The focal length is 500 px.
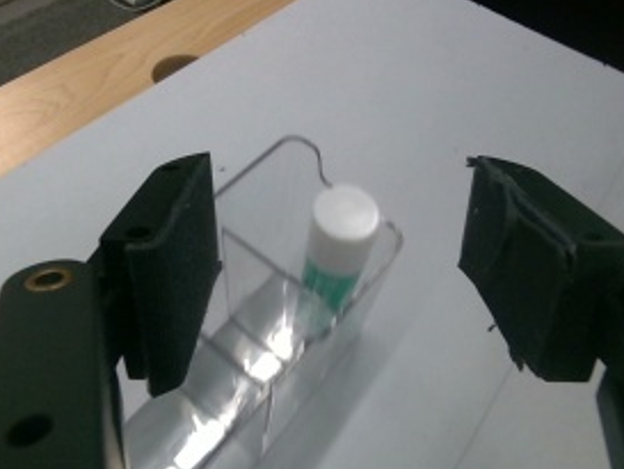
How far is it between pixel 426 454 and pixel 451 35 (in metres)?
0.352

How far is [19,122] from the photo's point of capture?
0.348 meters

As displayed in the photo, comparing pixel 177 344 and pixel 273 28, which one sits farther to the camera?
pixel 273 28

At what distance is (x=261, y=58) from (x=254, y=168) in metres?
0.227

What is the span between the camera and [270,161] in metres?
0.193

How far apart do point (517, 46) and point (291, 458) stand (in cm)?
39.1

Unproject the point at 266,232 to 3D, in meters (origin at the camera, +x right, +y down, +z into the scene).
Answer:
(-0.020, -0.001, 0.220)

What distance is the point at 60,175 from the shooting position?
11.75 inches

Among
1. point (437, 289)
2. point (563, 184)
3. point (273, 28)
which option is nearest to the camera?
point (437, 289)

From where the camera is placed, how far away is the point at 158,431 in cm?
22.1

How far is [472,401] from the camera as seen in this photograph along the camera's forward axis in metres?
0.246

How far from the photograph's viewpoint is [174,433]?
221 millimetres

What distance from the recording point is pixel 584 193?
340 mm

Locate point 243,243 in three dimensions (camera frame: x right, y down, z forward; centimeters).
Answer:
(-2.8, 0.4, 20.6)

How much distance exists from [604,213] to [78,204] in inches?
13.16

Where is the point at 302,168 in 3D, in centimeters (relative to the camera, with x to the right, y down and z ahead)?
(-0.4, -2.7, 20.2)

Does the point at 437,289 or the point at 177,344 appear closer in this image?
the point at 177,344

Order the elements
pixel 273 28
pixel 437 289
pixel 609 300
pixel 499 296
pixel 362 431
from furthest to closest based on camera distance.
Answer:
pixel 273 28
pixel 437 289
pixel 362 431
pixel 499 296
pixel 609 300

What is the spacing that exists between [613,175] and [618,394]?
335 millimetres

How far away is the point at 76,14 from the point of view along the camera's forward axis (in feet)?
4.592

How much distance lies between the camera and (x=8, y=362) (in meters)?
0.060

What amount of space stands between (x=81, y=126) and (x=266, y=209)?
21.4 cm

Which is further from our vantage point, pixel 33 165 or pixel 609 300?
pixel 33 165
